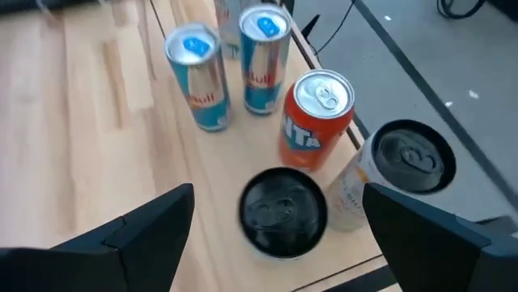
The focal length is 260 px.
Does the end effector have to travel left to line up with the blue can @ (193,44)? yes
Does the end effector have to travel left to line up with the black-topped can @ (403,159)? no
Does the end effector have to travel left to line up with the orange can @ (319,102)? no
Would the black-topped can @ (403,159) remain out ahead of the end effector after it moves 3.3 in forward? no
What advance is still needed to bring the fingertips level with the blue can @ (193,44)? 0.168 m
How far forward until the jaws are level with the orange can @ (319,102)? 0.136 m
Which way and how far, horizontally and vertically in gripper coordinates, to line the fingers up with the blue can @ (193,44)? 0.070 m left and 0.060 m up
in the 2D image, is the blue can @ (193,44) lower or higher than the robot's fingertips higher
